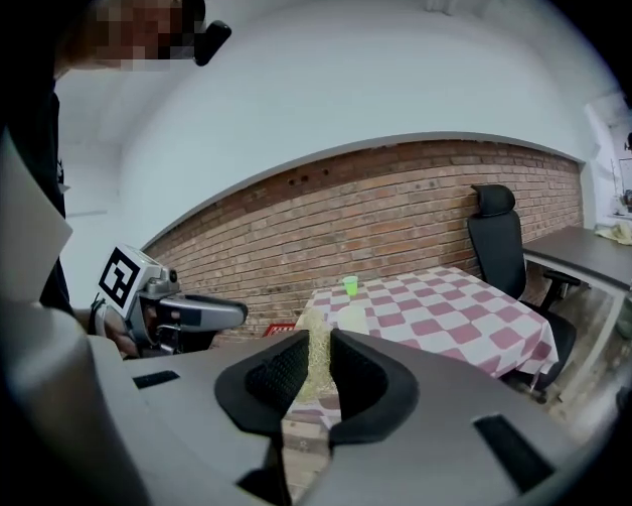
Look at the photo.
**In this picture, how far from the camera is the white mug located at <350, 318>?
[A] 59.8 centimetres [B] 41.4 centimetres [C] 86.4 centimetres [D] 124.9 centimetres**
B

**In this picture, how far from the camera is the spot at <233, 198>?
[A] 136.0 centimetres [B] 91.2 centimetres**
B

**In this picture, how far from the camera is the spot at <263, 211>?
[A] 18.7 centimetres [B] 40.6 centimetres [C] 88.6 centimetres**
C

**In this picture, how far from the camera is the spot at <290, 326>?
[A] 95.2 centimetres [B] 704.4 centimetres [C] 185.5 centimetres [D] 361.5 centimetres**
A

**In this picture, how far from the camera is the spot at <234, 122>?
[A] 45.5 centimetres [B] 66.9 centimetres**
B

